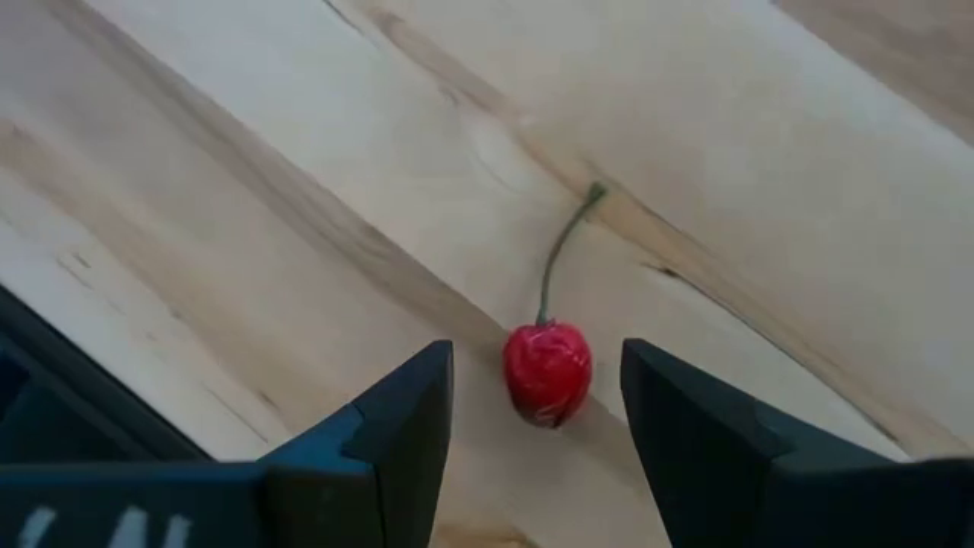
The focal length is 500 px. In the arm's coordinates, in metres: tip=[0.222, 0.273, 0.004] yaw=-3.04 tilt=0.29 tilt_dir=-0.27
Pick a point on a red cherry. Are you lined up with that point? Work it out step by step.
Red cherry: at (545, 349)
Where the gripper would land: (543, 357)
Offset right in the image ≈ 0.000 m
Offset up in the image ≈ 0.002 m
Image right, in the arm's axes = (cos(yaw), sin(yaw)) = (cos(-3.04), sin(-3.04)) = (-0.995, -0.101)
Image up, in the arm's axes = (-sin(yaw), cos(yaw)) = (0.101, -0.995)
Move = offset right * image right + offset up * image up = 0.000 * (-0.995, -0.101) + 0.002 * (0.101, -0.995) = (0.000, -0.002) m
New position = tip + move = (0.222, 0.273) + (0.000, -0.002) = (0.222, 0.271) m
Distance to move = sqrt(0.000^2 + (-0.002)^2) = 0.002 m
Lined up (within 0.02 m)? 0.002 < 0.02, so yes
